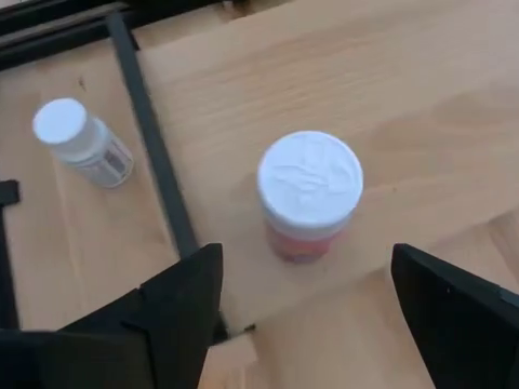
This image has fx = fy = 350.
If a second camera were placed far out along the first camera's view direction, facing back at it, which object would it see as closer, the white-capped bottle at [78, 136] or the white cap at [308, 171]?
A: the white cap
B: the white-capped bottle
B

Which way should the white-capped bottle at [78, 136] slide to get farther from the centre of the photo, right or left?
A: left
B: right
A

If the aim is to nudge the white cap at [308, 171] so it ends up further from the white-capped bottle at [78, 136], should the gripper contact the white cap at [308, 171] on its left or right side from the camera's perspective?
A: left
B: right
A

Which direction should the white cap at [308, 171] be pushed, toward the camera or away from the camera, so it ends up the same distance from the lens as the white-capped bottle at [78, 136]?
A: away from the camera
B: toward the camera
A

